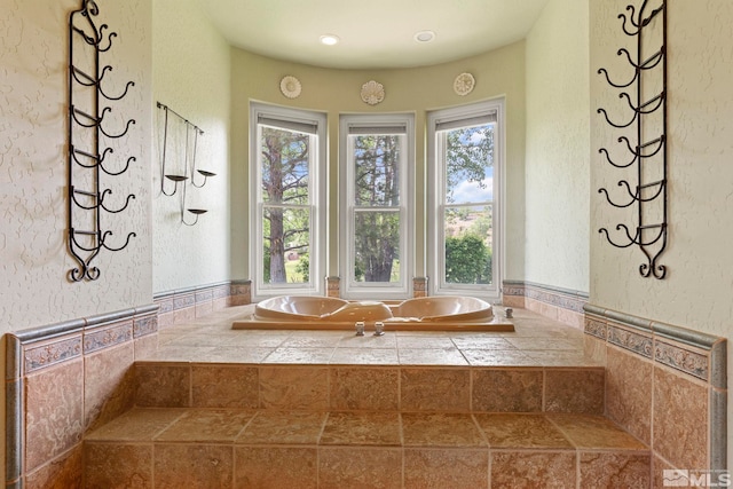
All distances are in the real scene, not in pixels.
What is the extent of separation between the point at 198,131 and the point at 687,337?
9.13 feet

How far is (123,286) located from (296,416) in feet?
2.76

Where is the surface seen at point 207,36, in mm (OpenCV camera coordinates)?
(-1143, -1502, 2764)

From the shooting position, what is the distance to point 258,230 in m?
3.31

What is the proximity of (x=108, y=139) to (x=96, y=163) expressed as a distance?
12cm

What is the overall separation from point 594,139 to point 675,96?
0.41m

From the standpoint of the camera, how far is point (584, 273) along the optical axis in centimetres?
220

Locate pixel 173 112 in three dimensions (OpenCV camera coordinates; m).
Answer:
(-1.18, -0.80, 2.34)

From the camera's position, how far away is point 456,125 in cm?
338

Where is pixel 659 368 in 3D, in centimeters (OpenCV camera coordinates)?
(92, 39, 120)

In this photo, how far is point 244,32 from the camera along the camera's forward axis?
9.53ft

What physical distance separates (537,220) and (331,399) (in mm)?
2072

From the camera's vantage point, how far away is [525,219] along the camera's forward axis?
306cm

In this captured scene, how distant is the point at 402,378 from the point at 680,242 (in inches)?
40.2

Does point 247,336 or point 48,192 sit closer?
point 48,192

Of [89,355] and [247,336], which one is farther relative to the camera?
[247,336]

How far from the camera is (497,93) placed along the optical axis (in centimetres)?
315

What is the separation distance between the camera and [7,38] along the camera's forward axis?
1.05m

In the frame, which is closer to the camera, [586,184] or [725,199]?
[725,199]

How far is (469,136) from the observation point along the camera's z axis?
337 centimetres

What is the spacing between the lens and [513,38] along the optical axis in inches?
118

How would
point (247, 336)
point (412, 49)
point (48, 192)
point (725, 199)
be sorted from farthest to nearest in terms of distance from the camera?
point (412, 49)
point (247, 336)
point (48, 192)
point (725, 199)

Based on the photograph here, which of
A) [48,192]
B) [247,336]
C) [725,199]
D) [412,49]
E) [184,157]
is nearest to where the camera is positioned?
[725,199]
